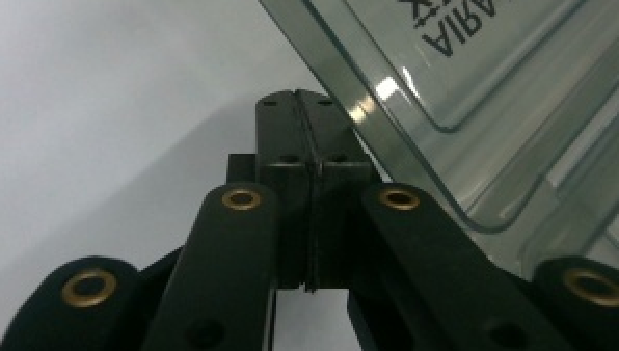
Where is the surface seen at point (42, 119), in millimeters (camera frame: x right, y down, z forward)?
(-61, -13, 96)

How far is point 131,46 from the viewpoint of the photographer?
106 millimetres

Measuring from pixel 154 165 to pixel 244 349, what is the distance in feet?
0.205

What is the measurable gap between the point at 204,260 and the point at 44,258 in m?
0.050

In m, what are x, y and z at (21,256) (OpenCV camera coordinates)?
(-0.060, 0.017, 0.090)

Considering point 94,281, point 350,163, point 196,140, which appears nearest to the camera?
point 94,281

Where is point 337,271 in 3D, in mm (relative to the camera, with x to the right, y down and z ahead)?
(5, 18, 89)

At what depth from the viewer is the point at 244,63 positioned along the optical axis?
11.4cm

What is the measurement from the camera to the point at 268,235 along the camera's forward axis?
6.9 cm

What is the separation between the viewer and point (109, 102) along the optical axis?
0.102m

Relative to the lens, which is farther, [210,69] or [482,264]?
[210,69]

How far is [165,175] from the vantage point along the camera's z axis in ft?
0.335

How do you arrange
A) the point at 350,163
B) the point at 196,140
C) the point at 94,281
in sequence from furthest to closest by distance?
the point at 196,140 > the point at 350,163 > the point at 94,281

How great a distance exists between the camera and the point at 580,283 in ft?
0.215

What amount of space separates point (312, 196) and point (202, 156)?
0.111ft

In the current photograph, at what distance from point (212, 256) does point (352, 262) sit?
31mm

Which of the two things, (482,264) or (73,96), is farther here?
(73,96)

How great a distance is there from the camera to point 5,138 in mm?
93

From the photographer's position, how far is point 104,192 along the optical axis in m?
0.097

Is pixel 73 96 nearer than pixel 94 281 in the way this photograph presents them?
No

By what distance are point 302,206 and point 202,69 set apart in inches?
1.88

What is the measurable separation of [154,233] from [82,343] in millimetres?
50

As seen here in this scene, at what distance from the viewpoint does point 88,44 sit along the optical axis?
0.338 ft
